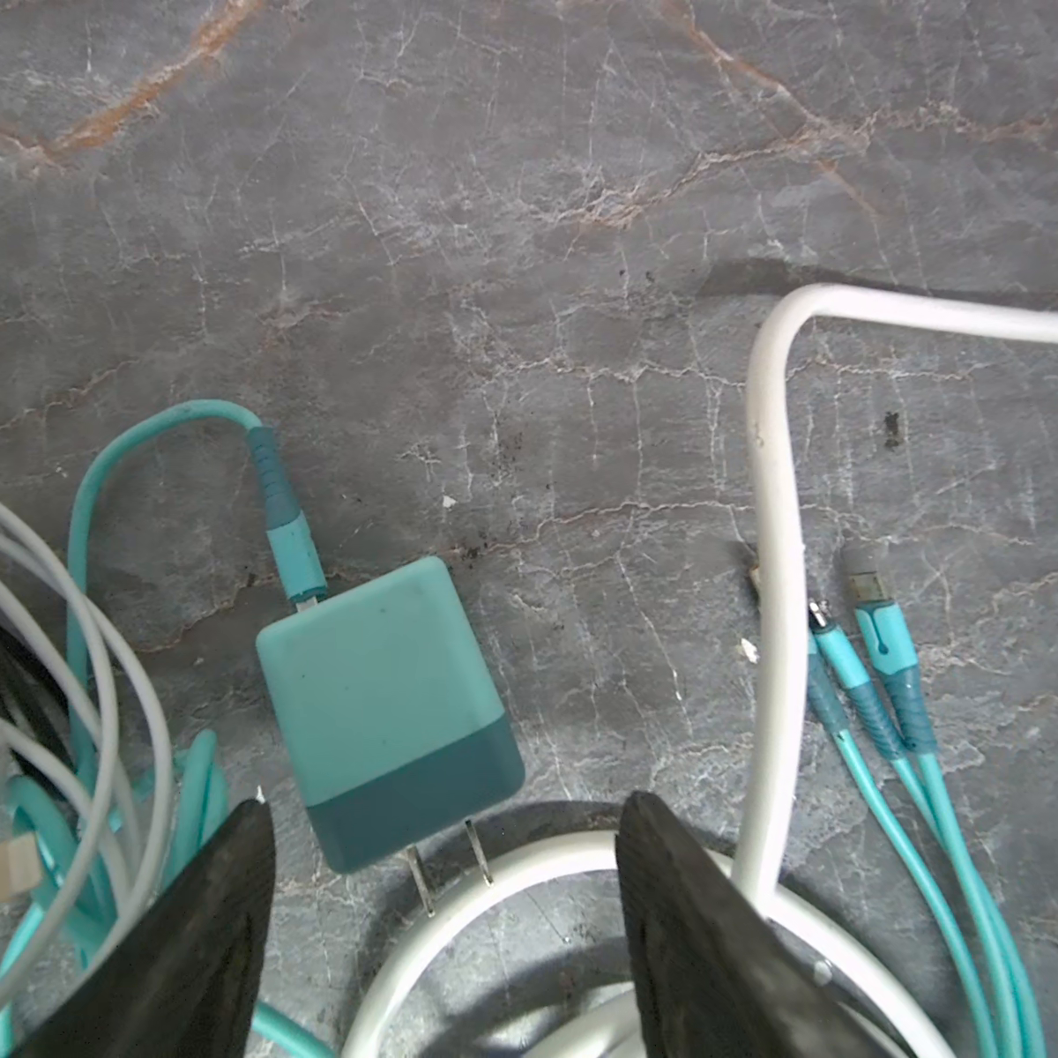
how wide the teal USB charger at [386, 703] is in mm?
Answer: Just about 39 mm.
